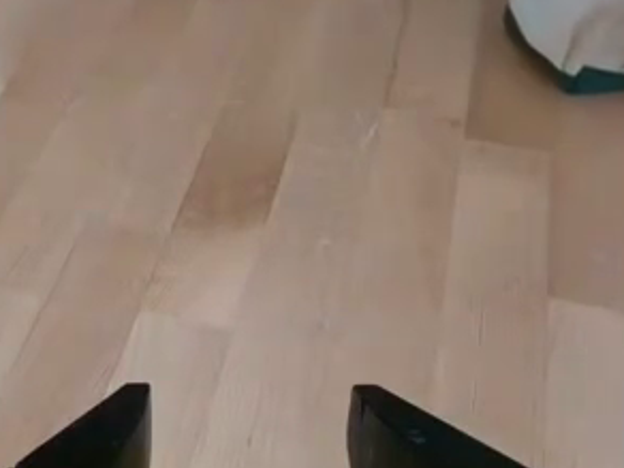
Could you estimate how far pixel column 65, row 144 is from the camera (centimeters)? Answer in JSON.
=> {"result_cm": 39.7}
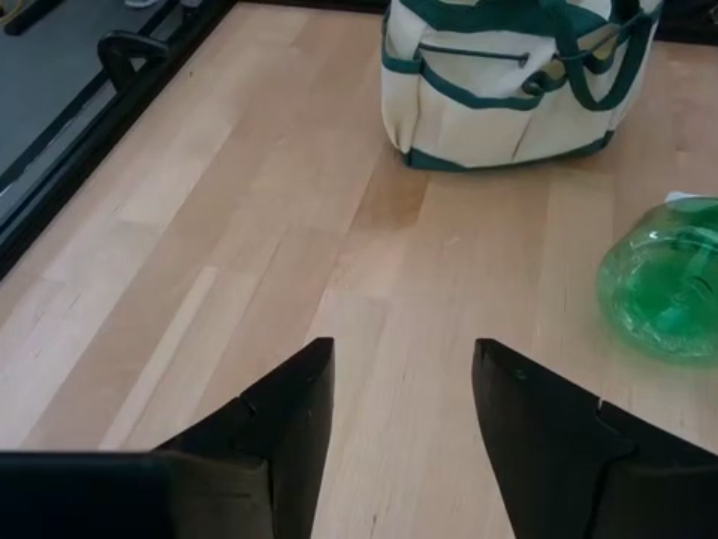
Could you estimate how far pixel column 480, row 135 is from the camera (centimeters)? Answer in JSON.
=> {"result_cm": 35.5}
